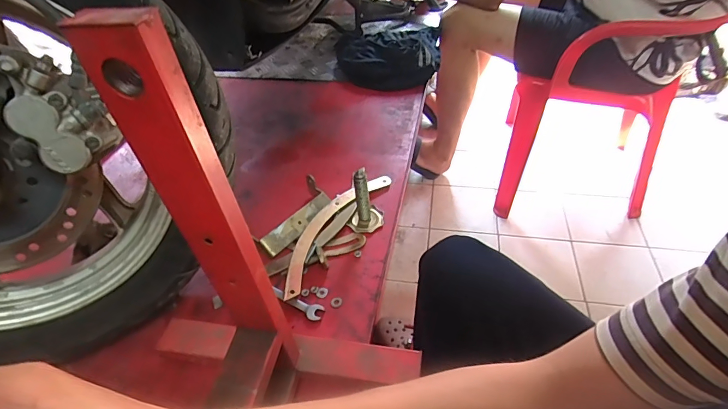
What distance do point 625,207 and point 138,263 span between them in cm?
135.1

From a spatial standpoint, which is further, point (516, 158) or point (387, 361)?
point (516, 158)

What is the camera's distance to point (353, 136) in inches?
29.78

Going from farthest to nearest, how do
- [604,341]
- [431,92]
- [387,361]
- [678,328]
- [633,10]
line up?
[431,92] → [633,10] → [387,361] → [604,341] → [678,328]

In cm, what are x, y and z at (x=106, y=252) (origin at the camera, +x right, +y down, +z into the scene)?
(-29.4, 5.5, 46.2)

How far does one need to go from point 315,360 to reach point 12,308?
0.318m

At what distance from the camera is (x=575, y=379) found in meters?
0.284

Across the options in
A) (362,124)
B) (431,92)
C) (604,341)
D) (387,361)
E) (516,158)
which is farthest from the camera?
(431,92)

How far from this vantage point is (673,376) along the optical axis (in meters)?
0.258

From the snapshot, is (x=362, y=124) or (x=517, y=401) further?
(x=362, y=124)

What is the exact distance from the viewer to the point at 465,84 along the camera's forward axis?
3.824 ft

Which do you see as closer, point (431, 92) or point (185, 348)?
point (185, 348)

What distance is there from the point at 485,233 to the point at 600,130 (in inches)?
23.54

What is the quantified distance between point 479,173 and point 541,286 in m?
1.397

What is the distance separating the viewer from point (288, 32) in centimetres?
62.3

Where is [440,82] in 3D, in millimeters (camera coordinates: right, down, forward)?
(225, -357, 1182)

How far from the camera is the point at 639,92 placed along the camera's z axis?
99.5cm

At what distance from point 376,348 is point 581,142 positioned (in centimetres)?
127.9

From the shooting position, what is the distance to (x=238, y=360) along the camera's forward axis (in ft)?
1.132

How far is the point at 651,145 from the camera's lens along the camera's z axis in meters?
1.092

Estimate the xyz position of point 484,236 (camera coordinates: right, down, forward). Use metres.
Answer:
(0.359, 0.095, 1.205)

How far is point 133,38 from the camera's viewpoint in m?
0.177

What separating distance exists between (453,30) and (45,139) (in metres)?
0.961
